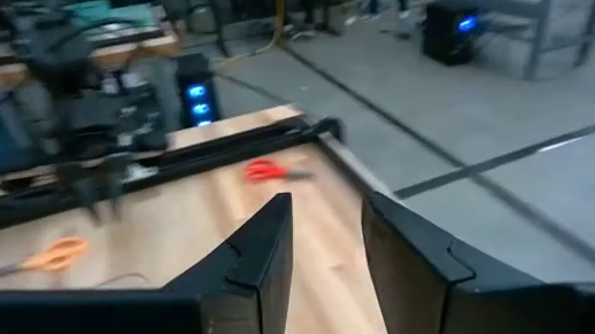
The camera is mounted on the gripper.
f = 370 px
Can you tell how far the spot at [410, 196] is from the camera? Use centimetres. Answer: 187.2 centimetres
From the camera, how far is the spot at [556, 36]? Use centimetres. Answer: 310.9 centimetres
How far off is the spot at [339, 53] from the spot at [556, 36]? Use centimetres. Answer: 193.9 centimetres
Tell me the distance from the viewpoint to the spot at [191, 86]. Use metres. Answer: 2.275 metres
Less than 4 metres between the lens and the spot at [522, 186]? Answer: Yes
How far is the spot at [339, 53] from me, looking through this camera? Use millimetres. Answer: 3899 millimetres
